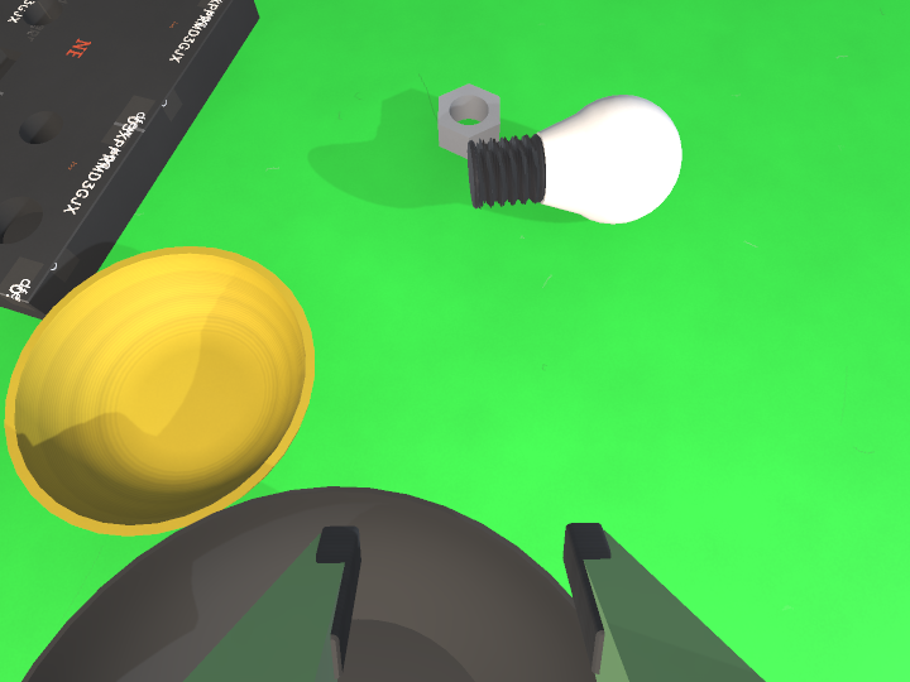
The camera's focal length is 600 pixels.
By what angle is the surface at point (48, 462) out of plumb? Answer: 29 degrees
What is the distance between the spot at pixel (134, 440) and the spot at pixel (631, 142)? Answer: 198 millimetres
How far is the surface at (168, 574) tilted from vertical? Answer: 13 degrees
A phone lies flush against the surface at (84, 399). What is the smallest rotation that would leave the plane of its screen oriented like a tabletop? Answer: 39 degrees
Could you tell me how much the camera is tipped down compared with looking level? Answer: 67 degrees
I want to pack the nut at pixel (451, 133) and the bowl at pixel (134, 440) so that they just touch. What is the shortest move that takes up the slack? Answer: 96 millimetres
